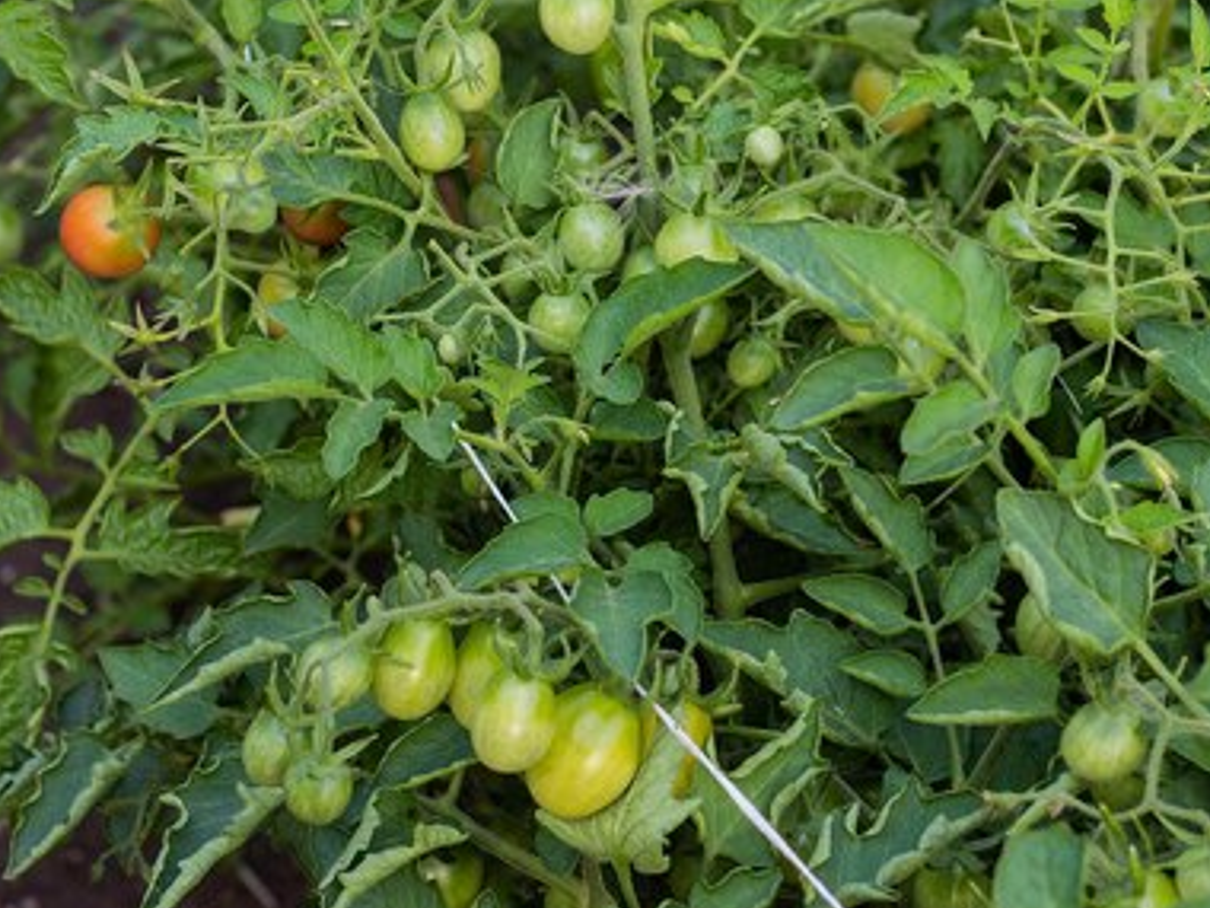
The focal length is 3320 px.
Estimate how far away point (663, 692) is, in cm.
79.2
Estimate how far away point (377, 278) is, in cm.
84.7
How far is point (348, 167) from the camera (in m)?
0.86
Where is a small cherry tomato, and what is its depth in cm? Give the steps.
Position in the image: (587, 753)
Edge pixels: (558, 817), (616, 696)
Apparent size = √((616 - 558)² + (817 - 696)²) = 134 px
True size ≈ 3.1 cm
Distance from the camera = focal length × true size / apparent size = 3320 × 3.1 / 134 = 76.8 cm
